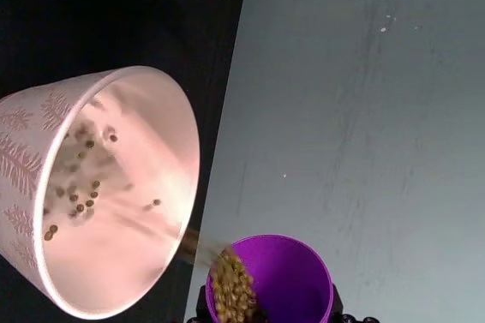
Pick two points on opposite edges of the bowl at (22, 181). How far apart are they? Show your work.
Real span ≈ 11.1 cm
Edge pixels: (85, 74), (85, 319)
Span in the image = 319 − 74 = 245 px
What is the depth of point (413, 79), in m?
0.64
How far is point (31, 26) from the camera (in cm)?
18.5
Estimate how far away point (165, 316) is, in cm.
41.1
